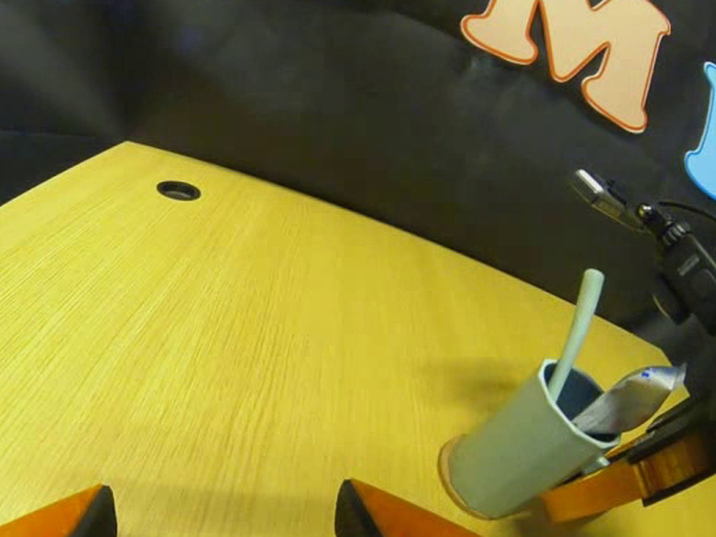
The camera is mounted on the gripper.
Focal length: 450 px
> Where along the depth axis is point (554, 477), counting from the camera, in cm?
22.4
> Compared with point (309, 399), is point (406, 83) closer to the camera?
no
> How much distance separates the camera from point (404, 103), in cm?
55.5
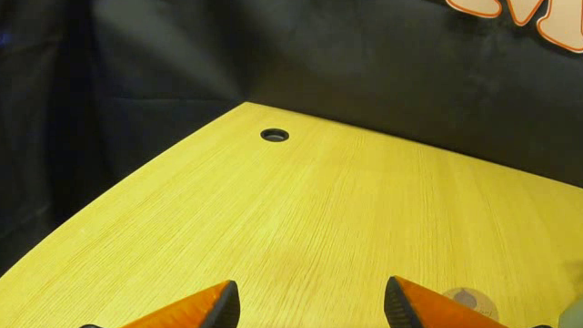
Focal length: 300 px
> Where along the depth axis is point (145, 170), counting from the camera, in cm?
39.9
> Compared with point (250, 148), is point (293, 110) closer to the camera?
no
> How much distance separates the camera from point (509, 90), in cm?
44.3
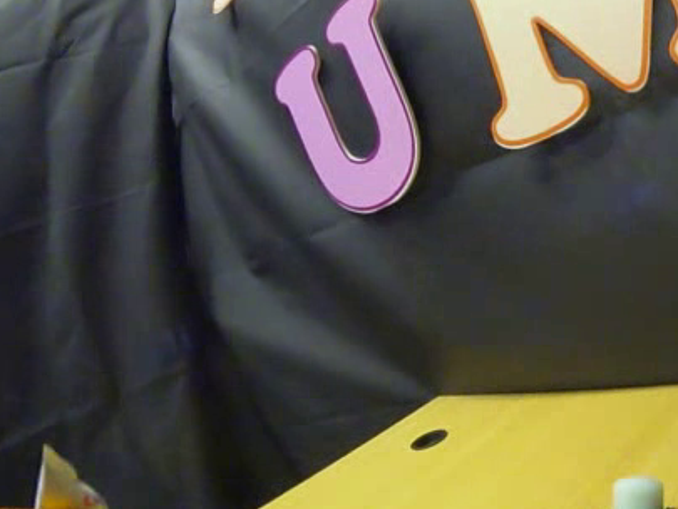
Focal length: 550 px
> Where along the depth axis is point (211, 323), counting from the camera, in cm?
117.8
> Compared with point (380, 251), is point (663, 72) closer to the camera?
yes
> How much distance separates the camera from point (370, 357), in cm?
85.4
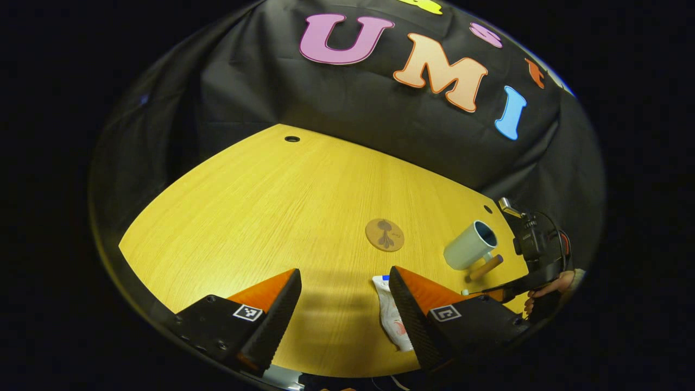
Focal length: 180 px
> Where along the depth axis is point (294, 187), counting from the camera, in cm?
37.5
> Compared with point (380, 305), is point (336, 154) closer to the camera?
no
> How much distance separates the camera from point (226, 267), in cm?
18.8
